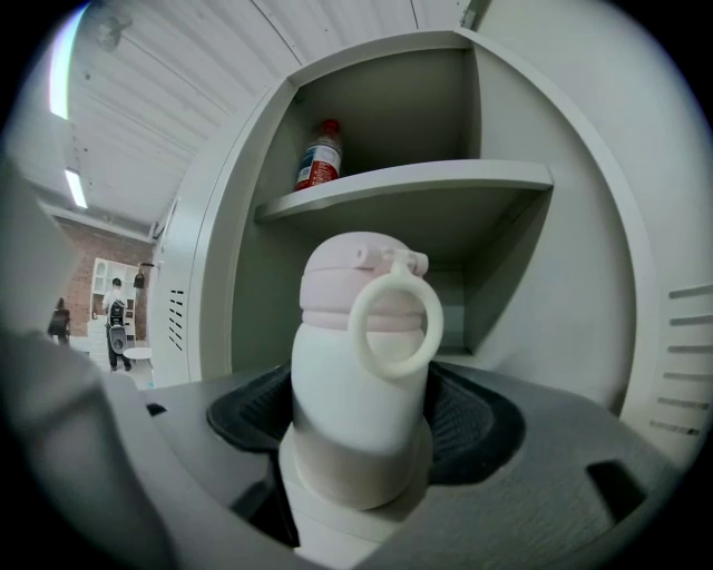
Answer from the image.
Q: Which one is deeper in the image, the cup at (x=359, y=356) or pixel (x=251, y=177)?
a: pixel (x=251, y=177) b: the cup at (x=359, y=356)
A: a
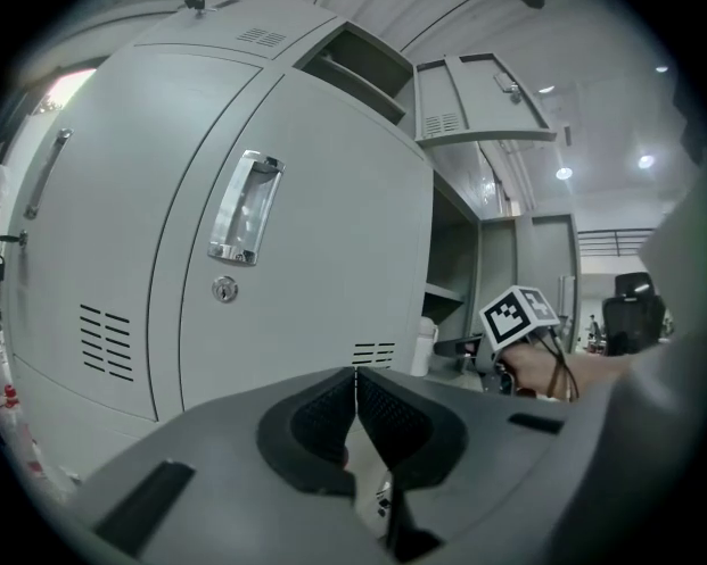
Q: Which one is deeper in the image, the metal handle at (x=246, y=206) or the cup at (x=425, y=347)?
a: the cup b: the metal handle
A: a
